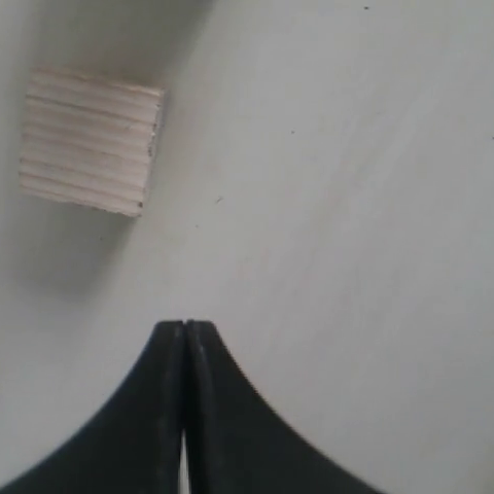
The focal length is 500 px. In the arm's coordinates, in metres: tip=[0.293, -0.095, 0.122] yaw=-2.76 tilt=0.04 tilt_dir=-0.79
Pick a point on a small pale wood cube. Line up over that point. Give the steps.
Small pale wood cube: pixel (91, 128)
Spot straight below the gripper: (192, 201)
Gap right in the picture ≈ -0.039 m
Gap up in the picture ≈ 0.042 m
Picture right, in the arm's axes = (cos(yaw), sin(yaw)) = (cos(-2.76), sin(-2.76)) = (-0.928, -0.372)
Picture up, in the arm's axes = (-sin(yaw), cos(yaw)) = (0.372, -0.928)
Move = gap right · picture right + gap up · picture up = -0.039 · (-0.928, -0.372) + 0.042 · (0.372, -0.928) = (0.052, -0.024) m
Target = tip + move = (0.293, -0.095) + (0.052, -0.024) = (0.345, -0.119) m
Distance to move = √(0.052² + (-0.024)²) = 0.057 m
Lined up to begin with (within 0.02 m)? 0.057 ≥ 0.02, so no
